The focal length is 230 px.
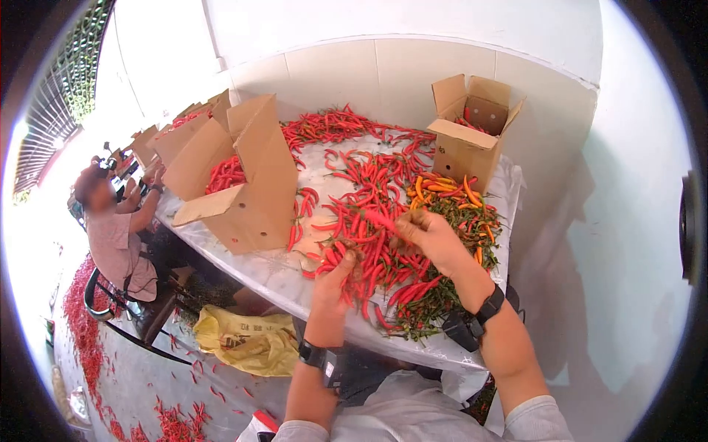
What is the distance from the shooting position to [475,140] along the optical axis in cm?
35.2

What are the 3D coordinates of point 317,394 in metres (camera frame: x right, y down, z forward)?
(-0.054, 0.256, 0.277)

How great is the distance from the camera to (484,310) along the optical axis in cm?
26.1

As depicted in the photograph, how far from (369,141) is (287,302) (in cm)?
59.4

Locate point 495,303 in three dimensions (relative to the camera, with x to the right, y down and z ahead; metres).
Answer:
(0.199, 0.106, 0.259)

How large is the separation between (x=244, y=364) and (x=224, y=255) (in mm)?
680

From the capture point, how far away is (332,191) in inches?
23.18

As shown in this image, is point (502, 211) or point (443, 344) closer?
point (443, 344)

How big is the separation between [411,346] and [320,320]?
0.502ft

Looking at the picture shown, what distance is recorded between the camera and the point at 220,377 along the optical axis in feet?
2.845

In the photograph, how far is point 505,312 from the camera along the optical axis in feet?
0.829

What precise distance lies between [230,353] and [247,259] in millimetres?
775

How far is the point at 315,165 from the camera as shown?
26.88 inches

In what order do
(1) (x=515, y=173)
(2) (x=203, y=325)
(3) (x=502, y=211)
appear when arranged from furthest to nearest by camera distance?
(2) (x=203, y=325) > (1) (x=515, y=173) > (3) (x=502, y=211)

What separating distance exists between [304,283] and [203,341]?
2.529 feet

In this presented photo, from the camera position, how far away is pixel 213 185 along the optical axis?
41.4cm

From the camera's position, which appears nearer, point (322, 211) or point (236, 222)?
point (236, 222)

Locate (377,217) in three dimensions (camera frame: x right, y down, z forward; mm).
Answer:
(35, -15, 328)

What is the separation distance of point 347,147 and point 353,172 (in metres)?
0.166

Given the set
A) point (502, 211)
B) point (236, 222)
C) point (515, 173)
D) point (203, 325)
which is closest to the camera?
point (236, 222)

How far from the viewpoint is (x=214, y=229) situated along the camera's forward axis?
1.341 ft

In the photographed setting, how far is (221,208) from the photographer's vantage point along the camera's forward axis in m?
0.289

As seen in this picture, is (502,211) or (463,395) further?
(502,211)
